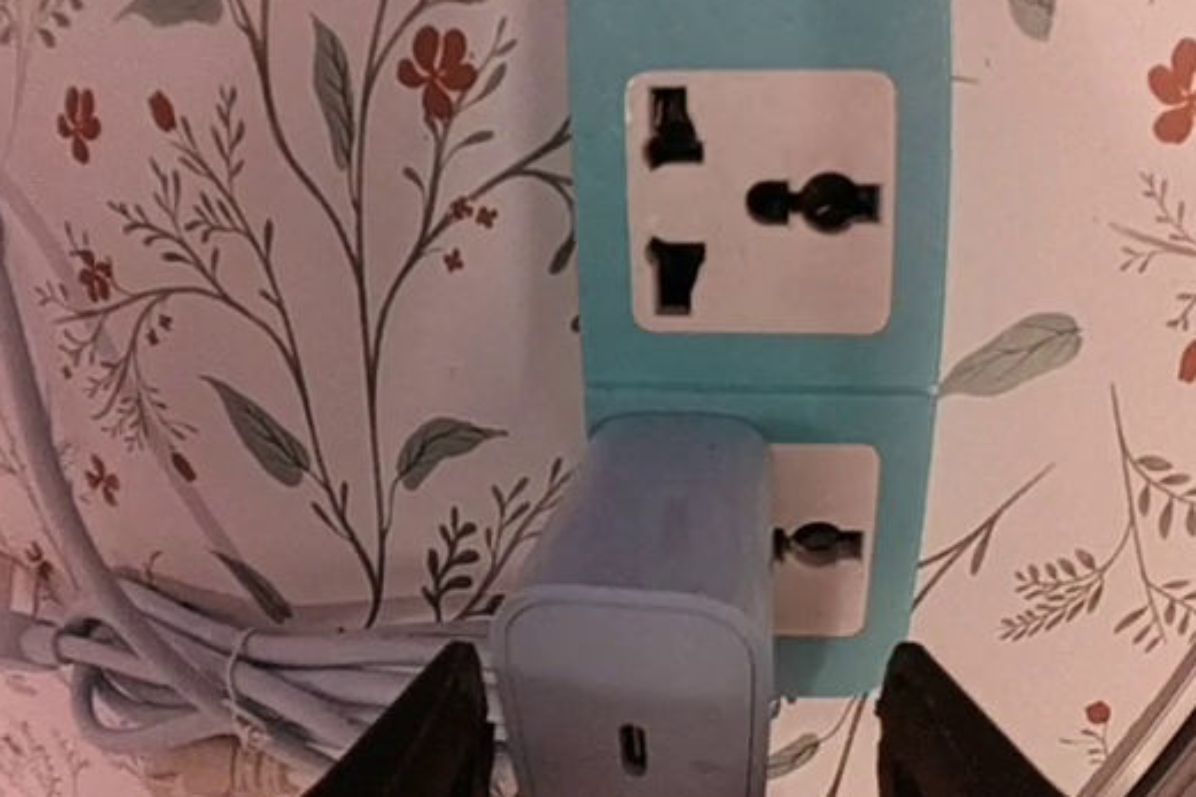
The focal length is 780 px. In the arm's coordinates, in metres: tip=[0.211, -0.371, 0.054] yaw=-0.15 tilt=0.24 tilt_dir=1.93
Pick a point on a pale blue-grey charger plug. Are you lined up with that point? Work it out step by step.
Pale blue-grey charger plug: at (646, 667)
Where the gripper would land: (685, 689)
Offset right in the picture ~ -0.001 m
Offset up in the picture ~ 0.022 m
Picture right, in the arm's axes = (cos(yaw), sin(yaw)) = (cos(-0.15), sin(-0.15)) = (0.989, -0.149)
Picture up, in the arm's axes = (-sin(yaw), cos(yaw)) = (0.149, 0.989)
Move = offset right * picture right + offset up * picture up = -0.001 * (0.989, -0.149) + 0.022 * (0.149, 0.989) = (0.002, 0.022) m
New position = tip + move = (0.211, -0.371) + (0.002, 0.022) = (0.213, -0.349) m
Distance to move = sqrt(0.002**2 + 0.022**2) = 0.022 m
Lined up (within 0.02 m)? 0.022 >= 0.02, so no
